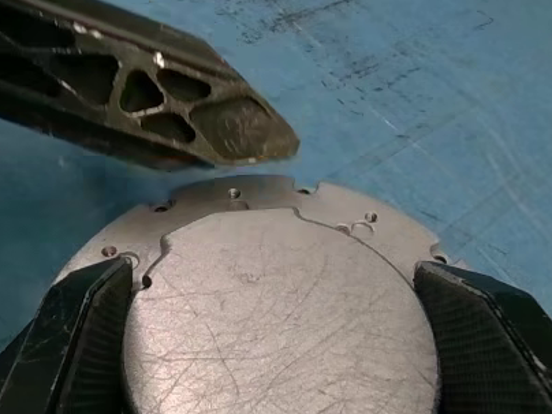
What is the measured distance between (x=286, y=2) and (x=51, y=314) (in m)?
0.204

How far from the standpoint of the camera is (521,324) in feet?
0.254

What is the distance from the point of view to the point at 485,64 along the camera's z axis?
24.4cm

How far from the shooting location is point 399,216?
12.4cm

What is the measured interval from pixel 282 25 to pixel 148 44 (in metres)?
0.145

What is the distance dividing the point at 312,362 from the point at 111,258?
0.040 meters

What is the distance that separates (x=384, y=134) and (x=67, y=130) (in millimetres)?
126

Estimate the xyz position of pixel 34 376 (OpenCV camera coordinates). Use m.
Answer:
(-0.029, 0.021, 0.063)

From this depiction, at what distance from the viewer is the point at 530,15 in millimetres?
283

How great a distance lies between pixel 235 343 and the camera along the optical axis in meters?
0.089

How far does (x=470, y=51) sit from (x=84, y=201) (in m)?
0.181

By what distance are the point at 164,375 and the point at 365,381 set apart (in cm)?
3.2

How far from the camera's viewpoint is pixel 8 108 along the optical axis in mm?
99

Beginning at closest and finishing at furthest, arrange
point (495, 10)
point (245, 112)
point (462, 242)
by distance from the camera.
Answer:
point (245, 112) → point (462, 242) → point (495, 10)

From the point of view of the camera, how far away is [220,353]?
8.8 centimetres

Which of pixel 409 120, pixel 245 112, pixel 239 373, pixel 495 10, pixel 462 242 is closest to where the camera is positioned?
pixel 239 373

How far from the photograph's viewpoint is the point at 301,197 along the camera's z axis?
0.402 ft

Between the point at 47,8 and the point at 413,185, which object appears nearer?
the point at 47,8

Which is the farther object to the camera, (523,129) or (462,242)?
(523,129)

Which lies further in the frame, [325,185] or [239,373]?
[325,185]

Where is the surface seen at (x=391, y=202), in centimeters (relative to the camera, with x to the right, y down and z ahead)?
(3.7, -0.1, 18.1)

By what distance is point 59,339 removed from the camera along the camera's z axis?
69 mm

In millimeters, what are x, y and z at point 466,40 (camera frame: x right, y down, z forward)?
(84, -74, 255)
